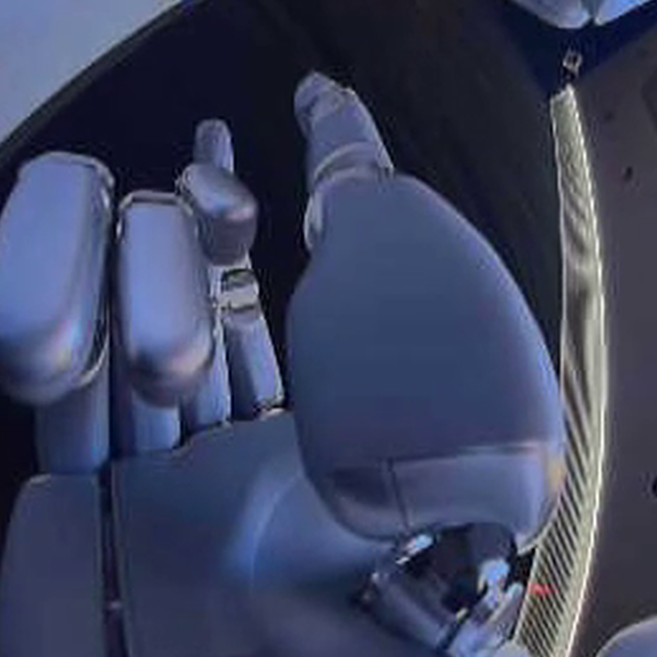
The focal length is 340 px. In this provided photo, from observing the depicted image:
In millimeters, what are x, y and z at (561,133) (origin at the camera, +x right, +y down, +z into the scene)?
(1715, -988, 1957)

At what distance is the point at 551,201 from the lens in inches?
64.99

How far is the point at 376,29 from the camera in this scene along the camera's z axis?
94.4 cm

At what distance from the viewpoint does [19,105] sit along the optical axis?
0.13 m

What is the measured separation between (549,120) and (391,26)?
172.3 centimetres

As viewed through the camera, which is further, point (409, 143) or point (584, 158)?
point (584, 158)

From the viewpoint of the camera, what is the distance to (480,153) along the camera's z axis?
1.19m

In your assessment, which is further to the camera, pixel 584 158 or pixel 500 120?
pixel 584 158

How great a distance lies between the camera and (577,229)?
5.363 feet

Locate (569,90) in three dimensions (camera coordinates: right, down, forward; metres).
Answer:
(1.988, -1.350, 2.052)

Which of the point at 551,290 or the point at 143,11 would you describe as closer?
the point at 143,11

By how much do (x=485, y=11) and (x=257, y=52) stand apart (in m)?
1.95

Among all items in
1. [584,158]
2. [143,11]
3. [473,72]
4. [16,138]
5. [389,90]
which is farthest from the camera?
[584,158]

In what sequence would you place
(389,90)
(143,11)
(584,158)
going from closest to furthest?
(143,11) → (389,90) → (584,158)

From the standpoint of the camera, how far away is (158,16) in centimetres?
20.9

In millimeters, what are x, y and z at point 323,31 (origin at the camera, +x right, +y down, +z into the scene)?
(1, -659, 795)

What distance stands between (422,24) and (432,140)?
51.9cm

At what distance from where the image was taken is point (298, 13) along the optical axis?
0.75m

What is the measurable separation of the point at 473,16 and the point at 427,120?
3.696 feet

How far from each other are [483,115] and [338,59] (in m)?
0.82

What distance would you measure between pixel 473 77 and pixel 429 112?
1.753 feet

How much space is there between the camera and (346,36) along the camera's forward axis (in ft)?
2.79

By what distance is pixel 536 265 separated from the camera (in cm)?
134.7
